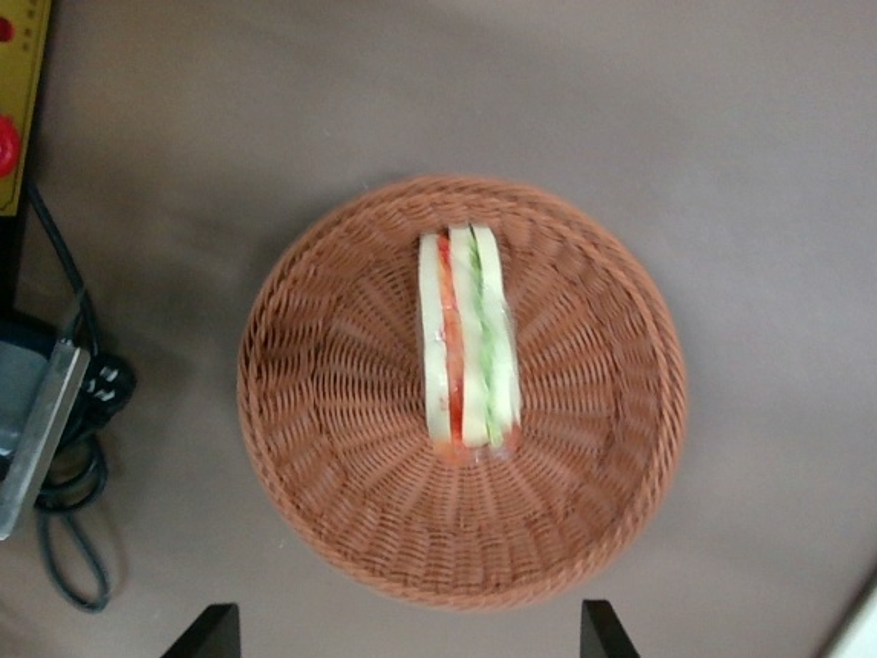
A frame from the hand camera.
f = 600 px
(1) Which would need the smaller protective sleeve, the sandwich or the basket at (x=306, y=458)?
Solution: the sandwich
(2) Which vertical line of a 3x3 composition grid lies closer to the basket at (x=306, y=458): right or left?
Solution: left
